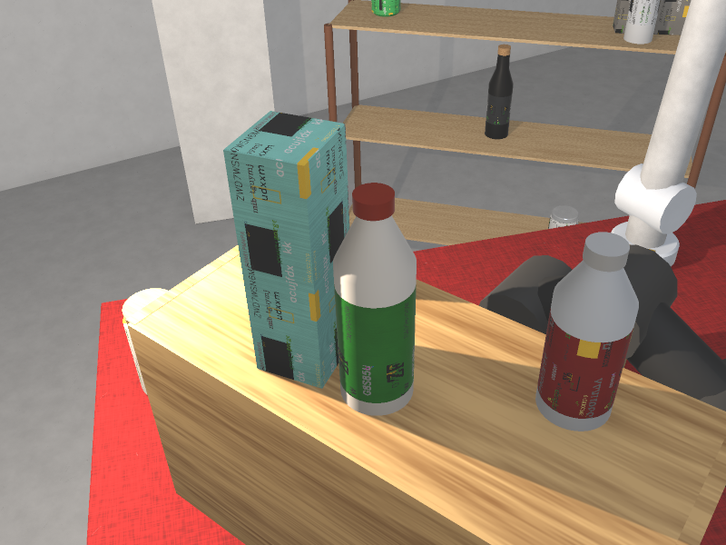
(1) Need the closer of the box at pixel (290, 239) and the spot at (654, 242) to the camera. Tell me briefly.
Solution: Closer: the box at pixel (290, 239)
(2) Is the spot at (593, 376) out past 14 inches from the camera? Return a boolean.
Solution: true
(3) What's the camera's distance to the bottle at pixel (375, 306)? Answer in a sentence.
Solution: It's 21.0 inches away.
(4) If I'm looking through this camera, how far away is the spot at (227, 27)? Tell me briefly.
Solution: Depth: 89.7 inches.
